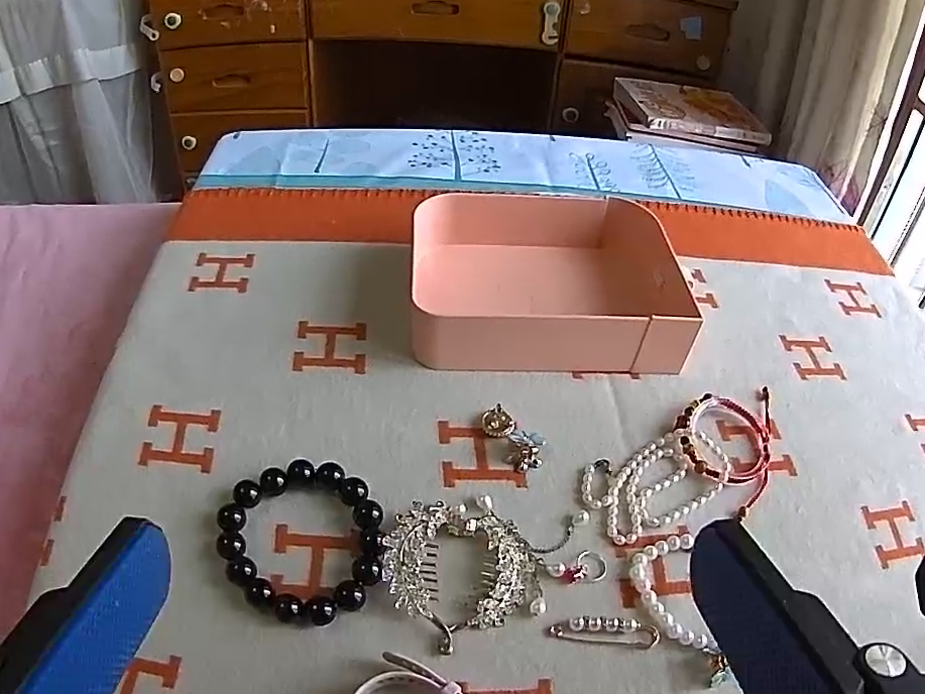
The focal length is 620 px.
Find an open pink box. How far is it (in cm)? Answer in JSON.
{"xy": [550, 298], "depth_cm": 42.5}
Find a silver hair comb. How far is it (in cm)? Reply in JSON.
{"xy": [463, 567], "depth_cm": 29.3}
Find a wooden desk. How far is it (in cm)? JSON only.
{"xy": [437, 7], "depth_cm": 105.2}
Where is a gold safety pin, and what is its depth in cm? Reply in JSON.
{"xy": [602, 632], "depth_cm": 26.9}
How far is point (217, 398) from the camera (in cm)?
36.2
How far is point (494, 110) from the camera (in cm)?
148.2
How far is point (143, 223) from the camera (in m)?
0.70
